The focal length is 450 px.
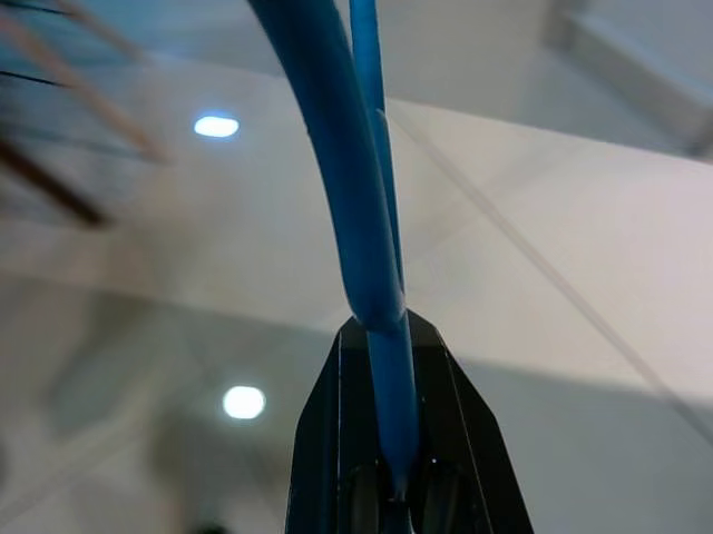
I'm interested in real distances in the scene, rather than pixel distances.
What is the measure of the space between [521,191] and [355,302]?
0.877 metres

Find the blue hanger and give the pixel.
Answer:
[354,210]

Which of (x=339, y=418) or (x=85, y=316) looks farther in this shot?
(x=85, y=316)

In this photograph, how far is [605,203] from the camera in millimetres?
828

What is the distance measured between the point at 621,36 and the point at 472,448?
1.004 metres

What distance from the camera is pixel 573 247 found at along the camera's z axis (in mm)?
804

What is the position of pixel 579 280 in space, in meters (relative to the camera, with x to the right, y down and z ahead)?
(0.393, 0.036, 0.778)

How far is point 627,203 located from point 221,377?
808mm

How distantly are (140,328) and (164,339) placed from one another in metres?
0.064

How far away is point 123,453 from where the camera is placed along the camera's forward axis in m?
0.814

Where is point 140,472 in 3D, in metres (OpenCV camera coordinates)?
(-0.375, 0.376, 0.797)

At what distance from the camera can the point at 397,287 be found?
2.50 inches

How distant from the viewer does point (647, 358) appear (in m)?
0.708

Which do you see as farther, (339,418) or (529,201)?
(529,201)

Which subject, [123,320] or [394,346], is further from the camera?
[123,320]

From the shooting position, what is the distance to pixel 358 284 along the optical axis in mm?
61

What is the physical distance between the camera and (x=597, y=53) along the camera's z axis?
0.886 meters

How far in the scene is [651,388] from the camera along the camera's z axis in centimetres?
68.6
